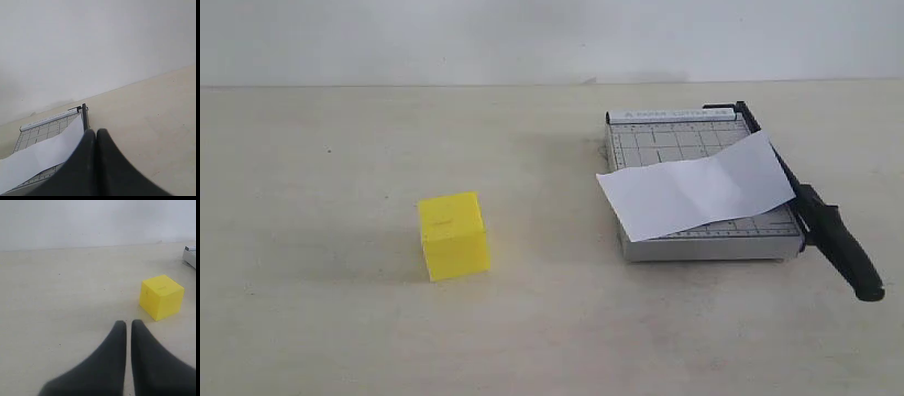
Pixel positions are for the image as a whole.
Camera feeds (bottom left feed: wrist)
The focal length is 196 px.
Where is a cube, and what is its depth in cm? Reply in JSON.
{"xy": [161, 297], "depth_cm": 35.6}
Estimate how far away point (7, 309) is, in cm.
38.3
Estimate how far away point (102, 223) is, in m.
0.636
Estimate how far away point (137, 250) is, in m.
0.662
